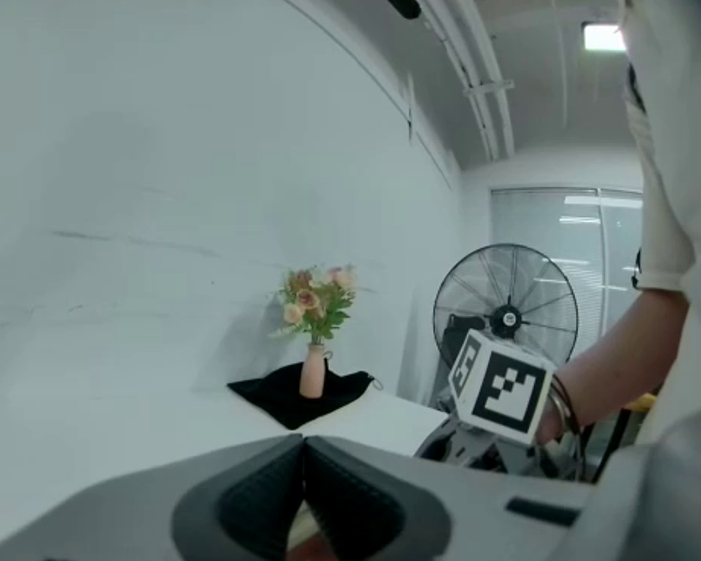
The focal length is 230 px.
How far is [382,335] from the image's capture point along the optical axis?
3.539 feet

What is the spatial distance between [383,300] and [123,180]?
3.308 ft

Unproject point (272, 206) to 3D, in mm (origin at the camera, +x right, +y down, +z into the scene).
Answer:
(-200, -204, 588)

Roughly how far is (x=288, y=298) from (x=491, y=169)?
2.95 metres

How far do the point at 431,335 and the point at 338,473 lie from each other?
1.79m

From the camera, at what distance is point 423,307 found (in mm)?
1518

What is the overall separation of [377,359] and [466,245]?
1969 millimetres

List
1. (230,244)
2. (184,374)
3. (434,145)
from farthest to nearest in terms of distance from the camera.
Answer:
(434,145)
(230,244)
(184,374)

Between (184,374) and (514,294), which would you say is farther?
(514,294)

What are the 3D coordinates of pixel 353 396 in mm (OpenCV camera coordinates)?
(15, 292, 539)

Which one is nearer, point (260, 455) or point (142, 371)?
point (260, 455)

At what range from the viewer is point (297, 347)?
0.65 metres

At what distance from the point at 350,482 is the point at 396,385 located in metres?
1.34

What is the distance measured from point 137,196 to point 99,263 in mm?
148

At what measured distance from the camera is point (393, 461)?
0.07 metres

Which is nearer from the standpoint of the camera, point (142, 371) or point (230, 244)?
point (142, 371)

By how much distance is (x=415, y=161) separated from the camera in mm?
1419

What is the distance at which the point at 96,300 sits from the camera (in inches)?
10.29

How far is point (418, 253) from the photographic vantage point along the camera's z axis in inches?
55.78

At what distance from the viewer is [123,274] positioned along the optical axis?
0.31 meters

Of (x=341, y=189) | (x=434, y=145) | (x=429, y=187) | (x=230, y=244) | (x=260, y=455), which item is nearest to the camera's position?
(x=260, y=455)

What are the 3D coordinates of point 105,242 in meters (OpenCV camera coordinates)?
(-0.433, -0.093, 0.280)

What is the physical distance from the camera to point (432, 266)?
1.65 meters
